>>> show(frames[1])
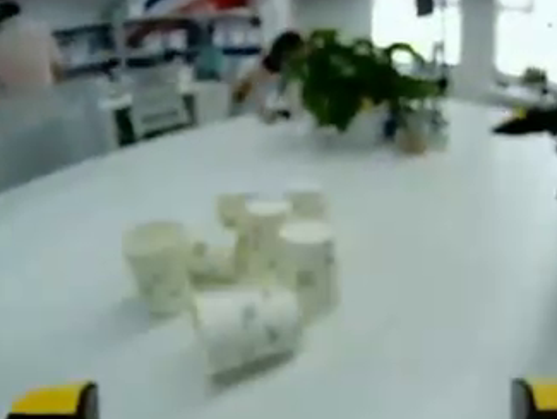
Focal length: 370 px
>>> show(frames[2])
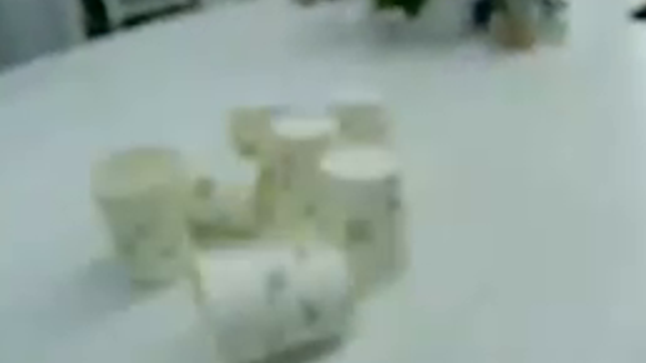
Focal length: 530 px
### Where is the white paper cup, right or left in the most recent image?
left

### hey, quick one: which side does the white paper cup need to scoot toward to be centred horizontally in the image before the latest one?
right

